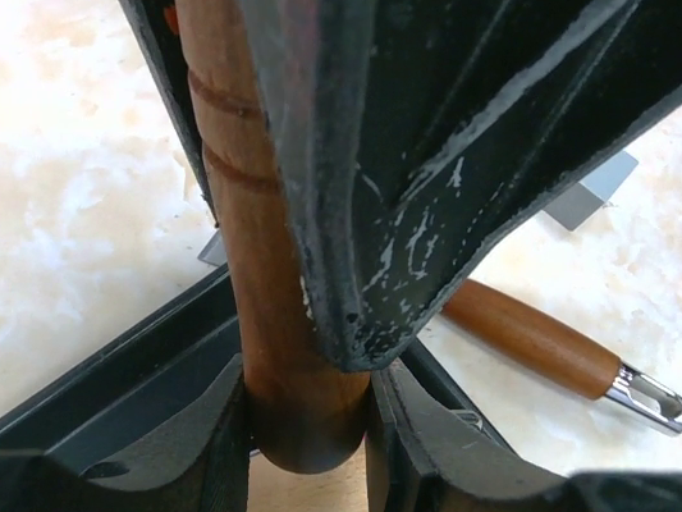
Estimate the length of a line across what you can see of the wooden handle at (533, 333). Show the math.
Real size ≈ 2.4 cm
Edges: (518, 362), (545, 314)
Apparent size = √((545 − 518)² + (362 − 314)²) = 55 px
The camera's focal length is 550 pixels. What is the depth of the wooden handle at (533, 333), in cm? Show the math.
Distance = focal length × real size / apparent size = 550 × 2.4 / 55 = 24.0 cm
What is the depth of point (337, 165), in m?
0.050
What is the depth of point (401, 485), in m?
0.098
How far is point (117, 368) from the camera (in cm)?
22.9
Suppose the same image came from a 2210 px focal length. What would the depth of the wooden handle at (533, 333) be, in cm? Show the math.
Distance = focal length × real size / apparent size = 2210 × 2.4 / 55 = 96.4 cm
